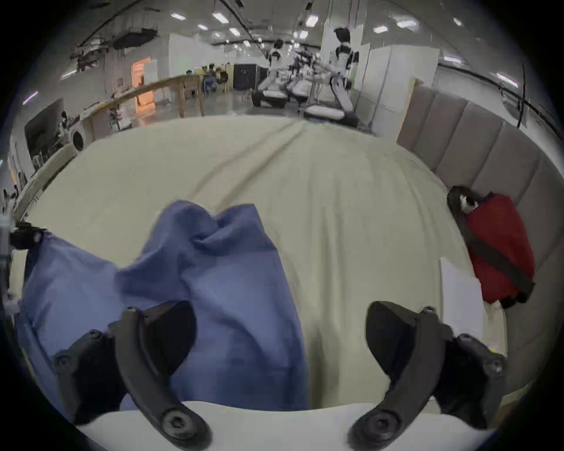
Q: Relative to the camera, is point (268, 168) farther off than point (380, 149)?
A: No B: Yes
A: A
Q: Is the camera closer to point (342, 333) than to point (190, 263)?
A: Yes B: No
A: A
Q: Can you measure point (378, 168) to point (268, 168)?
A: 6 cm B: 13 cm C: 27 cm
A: C
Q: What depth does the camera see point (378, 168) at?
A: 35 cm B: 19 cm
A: A
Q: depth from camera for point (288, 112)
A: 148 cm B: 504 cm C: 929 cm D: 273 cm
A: D
